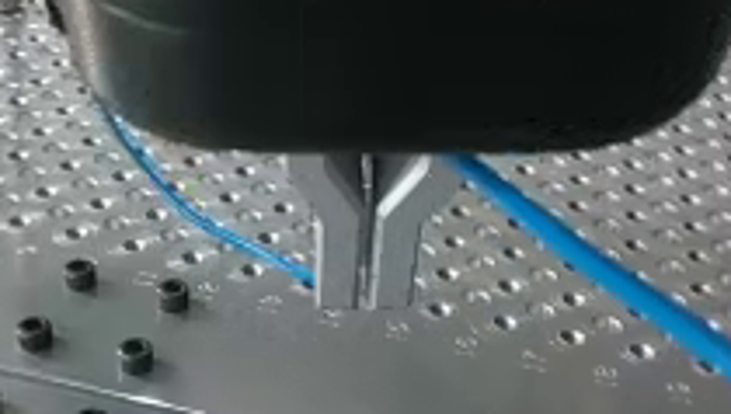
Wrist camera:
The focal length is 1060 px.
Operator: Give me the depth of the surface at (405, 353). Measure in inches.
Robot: Approximately 12 inches
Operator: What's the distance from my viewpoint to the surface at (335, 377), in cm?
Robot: Approximately 29 centimeters
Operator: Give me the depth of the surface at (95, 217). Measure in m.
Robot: Approximately 0.35 meters
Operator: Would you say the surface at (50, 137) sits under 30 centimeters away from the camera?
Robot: No
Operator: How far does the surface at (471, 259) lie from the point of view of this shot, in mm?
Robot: Approximately 352 millimeters
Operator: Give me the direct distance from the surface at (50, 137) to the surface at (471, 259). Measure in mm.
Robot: Approximately 163 millimeters
